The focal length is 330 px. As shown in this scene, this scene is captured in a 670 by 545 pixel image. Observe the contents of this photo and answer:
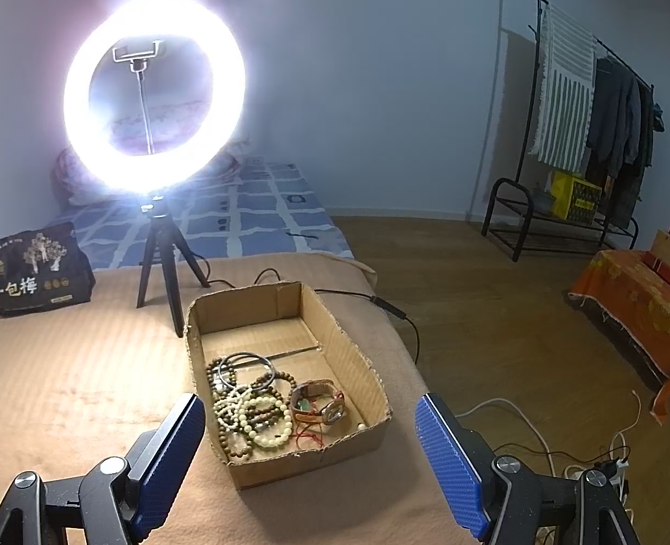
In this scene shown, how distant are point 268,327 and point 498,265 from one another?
140.7cm

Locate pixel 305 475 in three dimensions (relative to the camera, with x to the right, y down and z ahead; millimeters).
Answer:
(-26, 197, 282)

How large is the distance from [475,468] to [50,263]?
654 millimetres

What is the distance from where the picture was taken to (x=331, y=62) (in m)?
1.436

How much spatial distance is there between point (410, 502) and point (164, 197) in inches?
19.04

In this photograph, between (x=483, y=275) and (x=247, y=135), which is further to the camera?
(x=483, y=275)

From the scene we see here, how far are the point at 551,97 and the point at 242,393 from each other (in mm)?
1899

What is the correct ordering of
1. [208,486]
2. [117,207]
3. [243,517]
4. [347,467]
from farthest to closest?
[117,207] → [347,467] → [208,486] → [243,517]

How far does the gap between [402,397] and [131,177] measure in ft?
1.505

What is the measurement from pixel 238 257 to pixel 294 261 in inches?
4.60

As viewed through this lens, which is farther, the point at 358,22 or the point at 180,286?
the point at 358,22

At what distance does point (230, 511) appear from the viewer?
0.237 meters

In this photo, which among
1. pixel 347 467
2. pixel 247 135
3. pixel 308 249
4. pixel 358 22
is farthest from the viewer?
pixel 358 22

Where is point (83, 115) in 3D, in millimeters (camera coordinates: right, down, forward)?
(-329, -226, 319)

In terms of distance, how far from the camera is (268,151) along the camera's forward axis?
159.4 cm

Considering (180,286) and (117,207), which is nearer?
(180,286)

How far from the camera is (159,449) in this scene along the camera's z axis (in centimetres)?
7.2

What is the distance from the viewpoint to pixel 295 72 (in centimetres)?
142.7

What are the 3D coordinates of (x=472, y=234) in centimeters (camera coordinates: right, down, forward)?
(80.6, -23.4, 184.2)

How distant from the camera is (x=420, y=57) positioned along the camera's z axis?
1.491 meters

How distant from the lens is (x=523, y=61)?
61.09 inches

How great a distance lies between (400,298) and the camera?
1200 millimetres

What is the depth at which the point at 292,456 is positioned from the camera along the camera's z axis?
241 mm
